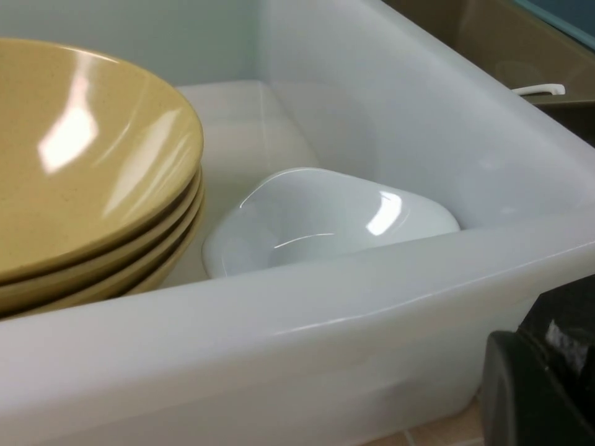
depth at the spot at pixel (290, 161) = 51.6 cm
nearer to lens (the spot at pixel (359, 248) / the spot at pixel (106, 98)) = the spot at pixel (359, 248)
depth of the spot at pixel (528, 245) = 19.1 cm
